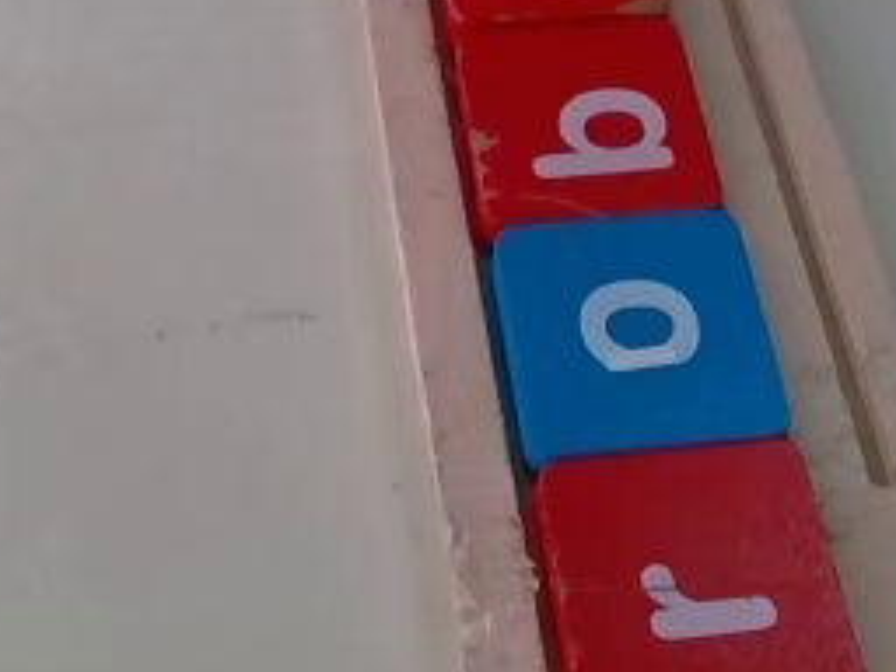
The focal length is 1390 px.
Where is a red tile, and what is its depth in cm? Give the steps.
Pixel: (698, 614)
Endpoints: (549, 611), (838, 581)
Apparent size = sqrt((838 - 549)^2 + (611 - 581)^2) = 291 px
True size: about 3.2 cm
Distance from the camera = focal length * true size / apparent size = 1390 * 3.2 / 291 = 15.3 cm
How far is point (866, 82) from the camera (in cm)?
19.5
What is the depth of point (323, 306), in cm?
17.4
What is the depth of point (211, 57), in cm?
19.6
